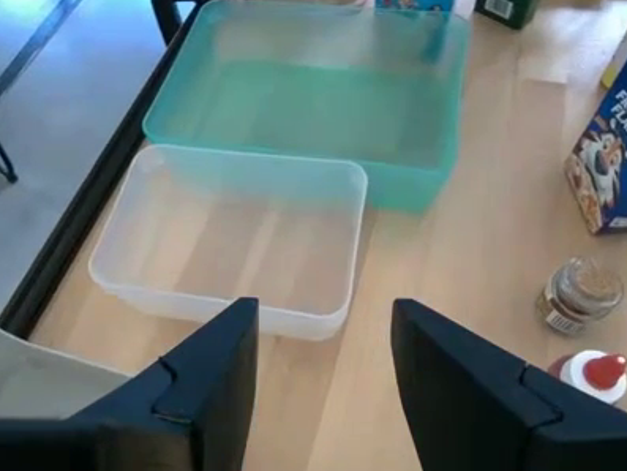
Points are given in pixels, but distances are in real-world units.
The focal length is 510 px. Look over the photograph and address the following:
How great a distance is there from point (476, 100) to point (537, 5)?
138mm

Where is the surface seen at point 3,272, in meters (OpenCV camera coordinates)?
(-0.878, 0.105, 1.381)

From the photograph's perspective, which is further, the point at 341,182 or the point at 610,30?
the point at 610,30

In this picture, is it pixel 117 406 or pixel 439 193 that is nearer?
pixel 117 406

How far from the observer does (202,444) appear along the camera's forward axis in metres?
0.060

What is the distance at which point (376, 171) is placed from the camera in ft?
1.267

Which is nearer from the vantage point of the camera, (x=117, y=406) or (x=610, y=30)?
(x=117, y=406)

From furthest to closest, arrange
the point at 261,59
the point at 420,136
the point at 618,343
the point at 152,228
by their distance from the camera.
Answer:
the point at 261,59
the point at 420,136
the point at 152,228
the point at 618,343

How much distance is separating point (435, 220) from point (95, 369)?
285 millimetres

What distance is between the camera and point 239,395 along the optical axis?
0.082m

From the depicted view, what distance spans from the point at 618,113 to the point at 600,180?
5.3 centimetres

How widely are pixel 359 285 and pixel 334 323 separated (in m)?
0.071

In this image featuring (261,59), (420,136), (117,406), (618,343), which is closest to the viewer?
(117,406)

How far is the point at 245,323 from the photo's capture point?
3.53 inches

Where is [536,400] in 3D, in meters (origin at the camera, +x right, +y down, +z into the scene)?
(0.028, 0.021, 0.066)

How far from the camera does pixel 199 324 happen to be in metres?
0.396

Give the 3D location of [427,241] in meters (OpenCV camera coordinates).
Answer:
(0.091, 0.004, 0.425)

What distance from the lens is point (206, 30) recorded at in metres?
0.500

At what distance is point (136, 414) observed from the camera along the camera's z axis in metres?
0.058

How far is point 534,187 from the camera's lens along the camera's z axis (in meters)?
0.447

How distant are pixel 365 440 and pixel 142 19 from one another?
205.6 cm

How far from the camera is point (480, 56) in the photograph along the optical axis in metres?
0.534

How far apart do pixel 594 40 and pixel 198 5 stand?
425 millimetres
